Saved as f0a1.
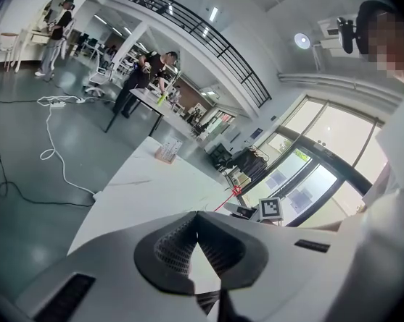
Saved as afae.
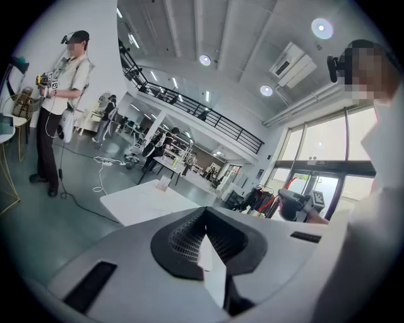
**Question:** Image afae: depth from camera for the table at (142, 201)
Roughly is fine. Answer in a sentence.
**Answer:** The table at (142, 201) has a depth from the camera of 2 feet.

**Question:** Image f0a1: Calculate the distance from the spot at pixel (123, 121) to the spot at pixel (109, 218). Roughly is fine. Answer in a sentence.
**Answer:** A string stretched from the spot at pixel (123, 121) to the spot at pixel (109, 218) would measure 7 feet.

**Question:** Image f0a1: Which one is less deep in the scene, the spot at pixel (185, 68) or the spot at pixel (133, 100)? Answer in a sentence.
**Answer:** Comparing how far the spot at pixel (185, 68) and the spot at pixel (133, 100) are from the camera, the nearer is the spot at pixel (133, 100).

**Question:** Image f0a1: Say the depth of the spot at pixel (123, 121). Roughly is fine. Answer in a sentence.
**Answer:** From where the picture was taken, the spot at pixel (123, 121) is about 6 feet away.

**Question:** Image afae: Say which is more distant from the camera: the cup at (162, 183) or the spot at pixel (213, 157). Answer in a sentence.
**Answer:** Of the pair the cup at (162, 183) and the spot at pixel (213, 157), the one farther out is the spot at pixel (213, 157).

